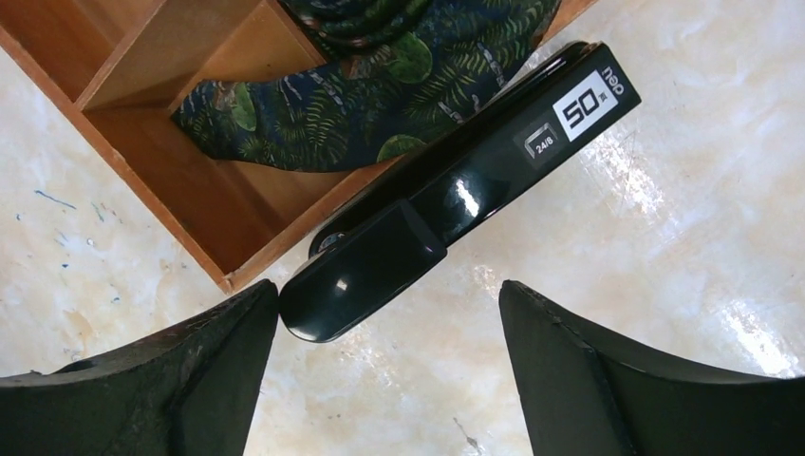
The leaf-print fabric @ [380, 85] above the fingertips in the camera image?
Yes.

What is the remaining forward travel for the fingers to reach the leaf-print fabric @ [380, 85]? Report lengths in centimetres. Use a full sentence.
Measured along the approach axis, the fingertips are short of the leaf-print fabric @ [380, 85] by 3.5 centimetres.

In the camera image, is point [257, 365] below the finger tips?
Yes.

